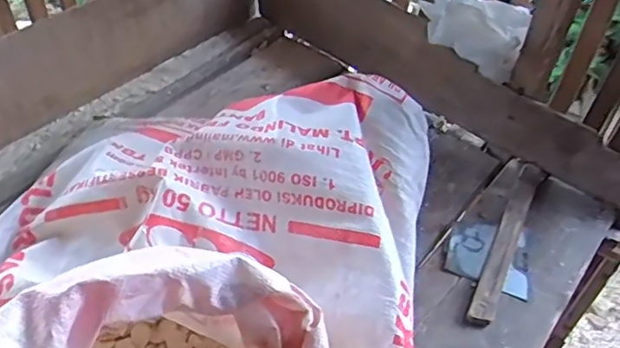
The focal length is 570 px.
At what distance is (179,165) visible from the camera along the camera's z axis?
662 mm

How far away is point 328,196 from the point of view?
0.613 meters

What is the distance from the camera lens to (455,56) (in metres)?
0.860

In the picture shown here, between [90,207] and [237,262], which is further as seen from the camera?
[90,207]

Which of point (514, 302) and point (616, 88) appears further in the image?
point (616, 88)

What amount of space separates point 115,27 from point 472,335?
0.731 meters

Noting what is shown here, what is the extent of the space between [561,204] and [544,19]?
26.0 cm

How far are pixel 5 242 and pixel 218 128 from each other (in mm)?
283

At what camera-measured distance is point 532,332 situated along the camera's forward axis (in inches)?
26.22

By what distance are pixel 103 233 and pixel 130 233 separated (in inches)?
1.24

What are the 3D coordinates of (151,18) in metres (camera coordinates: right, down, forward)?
(-0.276, -0.270, 0.992)

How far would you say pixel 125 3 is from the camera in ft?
3.070

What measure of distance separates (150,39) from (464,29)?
0.553 meters

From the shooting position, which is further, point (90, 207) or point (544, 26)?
point (544, 26)

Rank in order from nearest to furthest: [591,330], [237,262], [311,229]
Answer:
[237,262] → [311,229] → [591,330]

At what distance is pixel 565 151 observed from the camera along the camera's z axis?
79.3 centimetres

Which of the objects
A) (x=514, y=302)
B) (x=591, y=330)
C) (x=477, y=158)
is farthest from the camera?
(x=591, y=330)

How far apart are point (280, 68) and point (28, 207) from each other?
520 mm

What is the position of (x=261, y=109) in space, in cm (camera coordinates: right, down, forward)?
(-6.1, -8.0, 70.7)

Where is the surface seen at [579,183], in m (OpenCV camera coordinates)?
(0.384, 0.013, 0.815)

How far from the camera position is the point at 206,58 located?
41.87 inches

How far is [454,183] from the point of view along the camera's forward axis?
0.868 meters

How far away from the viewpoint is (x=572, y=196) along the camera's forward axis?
823 mm
